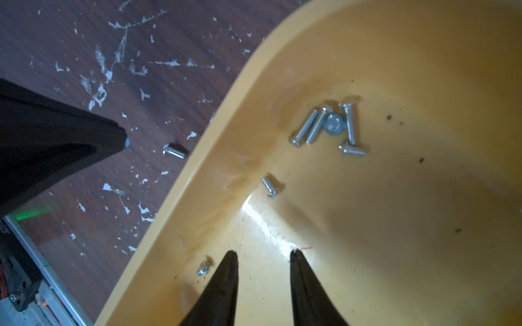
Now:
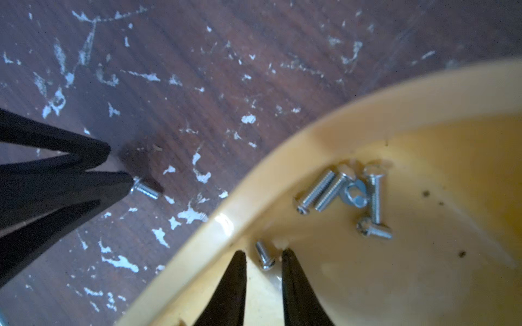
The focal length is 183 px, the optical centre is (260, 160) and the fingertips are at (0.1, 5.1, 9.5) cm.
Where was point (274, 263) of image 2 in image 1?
[277, 192]
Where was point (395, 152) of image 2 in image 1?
[360, 86]
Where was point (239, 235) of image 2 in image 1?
[248, 173]
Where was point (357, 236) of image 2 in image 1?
[340, 158]
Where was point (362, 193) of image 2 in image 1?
[339, 123]
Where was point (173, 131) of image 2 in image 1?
[193, 104]
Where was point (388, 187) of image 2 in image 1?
[359, 116]
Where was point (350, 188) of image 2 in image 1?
[330, 120]
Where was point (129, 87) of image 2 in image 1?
[156, 74]
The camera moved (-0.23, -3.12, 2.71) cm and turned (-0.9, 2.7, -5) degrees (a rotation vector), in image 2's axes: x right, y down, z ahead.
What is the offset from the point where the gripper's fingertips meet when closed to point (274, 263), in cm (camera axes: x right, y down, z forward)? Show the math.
Match in image 1: (277, 192)
Lens distortion: small
With the camera's turn undone = (277, 192) rotated by (0.9, -2.7, 5) degrees = (266, 190)
Disparity in y = 190 - 263 = -73 px
Pixels from centre = 190 - 160 = 30 px
Depth = (focal length * move down - pixels from centre * move ahead) / disparity = (183 * (-3.12) - 30 * 2.71) / (-73) = (-570.96 - 81.3) / (-73) = -652.26 / (-73) = 8.9 cm
Right of the camera ≈ 0.7 cm
Down from the camera ≈ 4.7 cm
From the fingertips = (right, down, depth) - fingertips = (0.7, 4.7, 8.9) - (0.1, 5.1, 9.5) = (0.6, -0.4, -0.6) cm
Between the fingers? yes
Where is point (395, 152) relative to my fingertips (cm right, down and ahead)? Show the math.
Match in image 1: (360, 86)
Lens distortion: small, but non-square pixels can throw off triangulation
Depth by eye ≈ 7.9 cm
Right of the camera = (x - centre x) * depth / focal length = (395 - 260) * 7.9 / 183 = 5.8 cm
Down from the camera = (y - centre y) * depth / focal length = (152 - 160) * 7.9 / 183 = -0.3 cm
From the fingertips = (right, down, depth) - fingertips = (5.8, -0.3, 7.9) - (0.1, 5.1, 9.5) = (5.7, -5.4, -1.6) cm
Between the fingers? no
